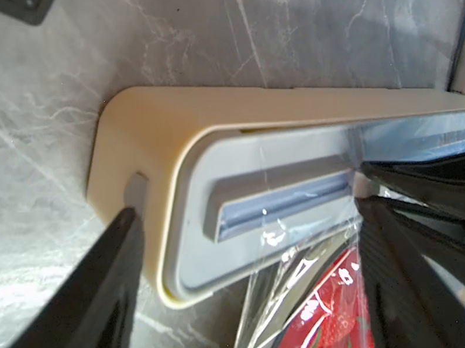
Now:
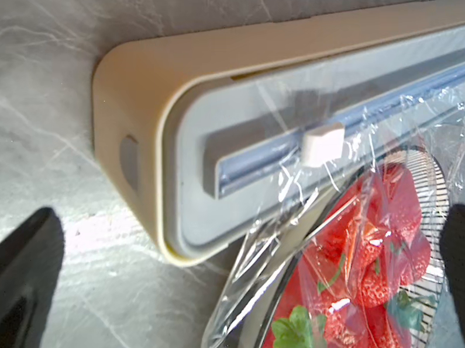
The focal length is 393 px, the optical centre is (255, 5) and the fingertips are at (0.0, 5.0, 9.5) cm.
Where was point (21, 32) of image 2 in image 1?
[73, 112]
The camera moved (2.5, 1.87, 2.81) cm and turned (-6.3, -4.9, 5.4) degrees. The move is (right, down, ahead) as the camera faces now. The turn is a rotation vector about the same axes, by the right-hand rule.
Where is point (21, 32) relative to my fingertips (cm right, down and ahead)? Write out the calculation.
Match in image 1: (73, 112)
Lens distortion: small
With the camera's turn undone = (73, 112) rotated by (6.3, 4.9, -5.4) degrees = (124, 78)
Shift in x = 124 - 21 = 103 px
Pixels from centre = 124 - 255 = -131 px
Depth = (focal length · move right - pixels from centre · move ahead) / shift = (393 · 2.5 - (-131) · 2.81) / 103 = (982.5 - (-368.11)) / 103 = 1350.61 / 103 = 13.1 cm
Right of the camera = (x - centre x) · depth / focal length = (21 - 255) · 13.1 / 393 = -7.8 cm
Down from the camera = (y - centre y) · depth / focal length = (32 - 5) · 13.1 / 393 = 0.9 cm
Offset = (right, down, depth) - fingertips = (-7.8, 0.9, 13.1) - (0.0, 5.0, 9.5) = (-7.8, -4.1, 3.6) cm
Between the fingers? no
